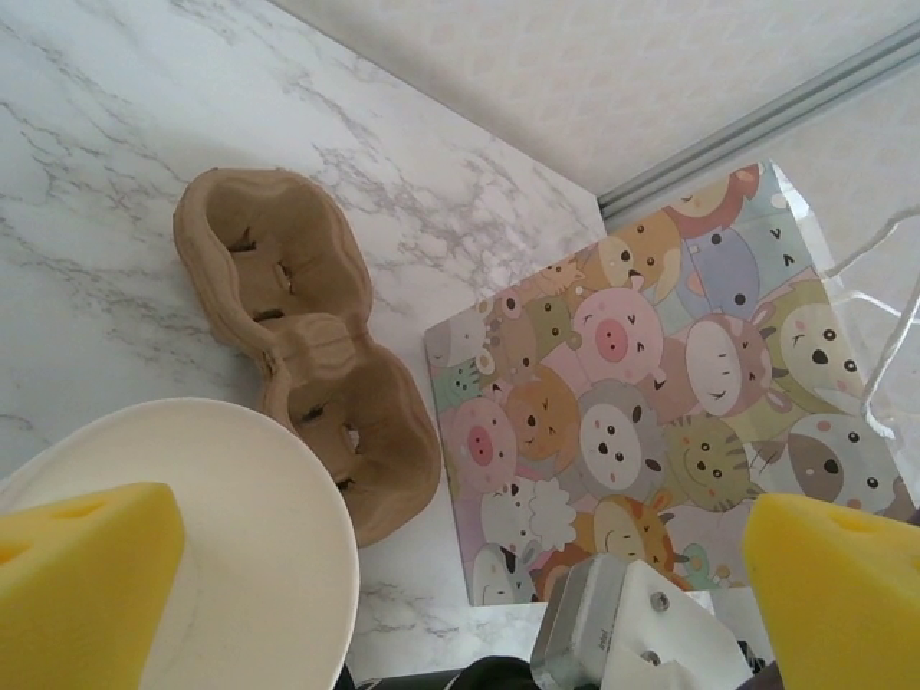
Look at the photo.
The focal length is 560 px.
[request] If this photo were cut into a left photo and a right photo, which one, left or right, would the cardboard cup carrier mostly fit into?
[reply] left
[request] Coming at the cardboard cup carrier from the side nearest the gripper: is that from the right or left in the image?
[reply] right
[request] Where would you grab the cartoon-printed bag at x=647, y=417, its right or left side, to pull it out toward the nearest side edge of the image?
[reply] right
